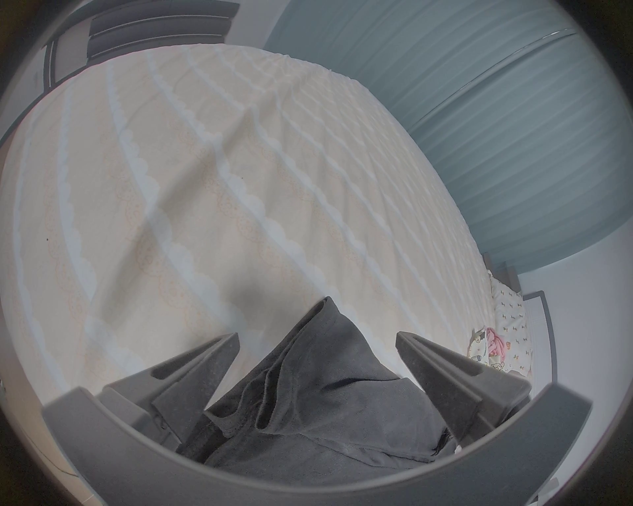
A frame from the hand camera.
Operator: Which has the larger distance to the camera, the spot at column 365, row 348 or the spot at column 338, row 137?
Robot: the spot at column 338, row 137
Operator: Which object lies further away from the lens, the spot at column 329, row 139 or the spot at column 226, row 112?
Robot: the spot at column 329, row 139
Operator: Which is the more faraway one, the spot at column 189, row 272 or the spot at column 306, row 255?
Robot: the spot at column 306, row 255
